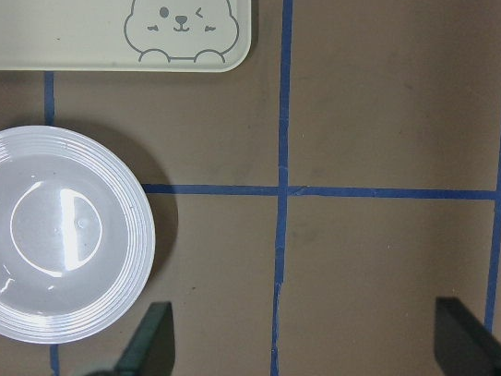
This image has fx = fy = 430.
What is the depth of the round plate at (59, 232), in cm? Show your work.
Real size ≈ 22.4 cm
Opposite edges: (64, 129), (64, 343)
Size in the image = 343 - 129 = 214 px
Depth = focal length · real size / size in the image = 430 · 22.4 / 214 = 45.0 cm
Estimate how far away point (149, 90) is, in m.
0.445
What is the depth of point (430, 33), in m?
0.447
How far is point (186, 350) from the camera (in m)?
0.481
